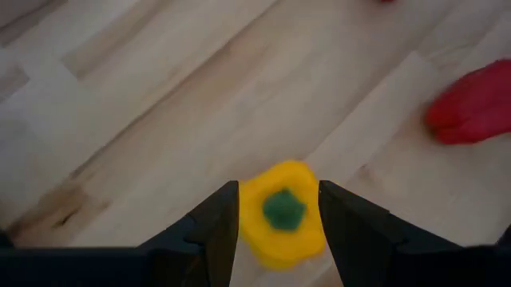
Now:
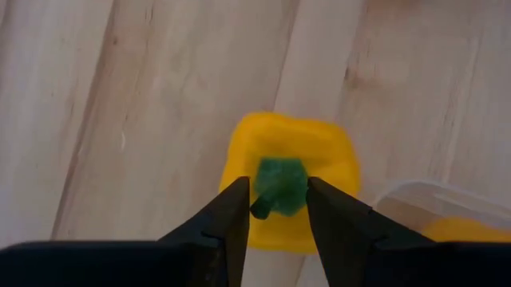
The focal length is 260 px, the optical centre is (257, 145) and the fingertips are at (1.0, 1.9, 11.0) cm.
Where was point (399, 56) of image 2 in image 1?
[403, 177]
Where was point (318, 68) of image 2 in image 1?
[347, 152]
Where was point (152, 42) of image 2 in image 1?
[253, 68]
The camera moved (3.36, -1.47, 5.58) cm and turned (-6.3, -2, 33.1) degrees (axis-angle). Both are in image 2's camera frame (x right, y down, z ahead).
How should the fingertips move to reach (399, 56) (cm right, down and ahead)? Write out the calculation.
In image 1: (403, 177)
Lens distortion: small
With the camera's turn undone = (403, 177) rotated by (6.3, 2, -33.1) degrees = (402, 60)
Disparity in y = 60 − 56 = 4 px, too small to triangulate
Depth by eye ≈ 19.4 cm
Right of the camera ≈ 10.8 cm
Down from the camera ≈ -6.8 cm
Offset = (right, down, depth) − fingertips = (10.8, -6.8, 19.4) − (1.0, 1.9, 11.0) = (9.8, -8.7, 8.4) cm
Is that point where the fingertips would close? no
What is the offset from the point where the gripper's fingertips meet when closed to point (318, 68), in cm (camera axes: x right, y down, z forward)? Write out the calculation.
In image 1: (347, 152)
Lens distortion: small
With the camera's turn undone = (347, 152) rotated by (6.3, 2, -33.1) degrees = (339, 71)
Disparity in x = 339 − 318 = 21 px
Pixels from centre = 339 − 257 = 82 px
Depth = (focal length × move right − pixels from centre × move ahead) ÷ disparity = (260 × 3.36 − 82 × 5.58) ÷ 21 = (873.6 − 457.56) ÷ 21 = 416.04 ÷ 21 = 19.8 cm
Right of the camera = (x − centre x) × depth ÷ focal length = (318 − 257) × 19.8 ÷ 260 = 4.6 cm
Down from the camera = (y − centre y) × depth ÷ focal length = (68 − 145) × 19.8 ÷ 260 = -5.9 cm
Offset = (right, down, depth) − fingertips = (4.6, -5.9, 19.8) − (1.0, 1.9, 11.0) = (3.6, -7.8, 8.8) cm
Is that point where the fingertips would close? no
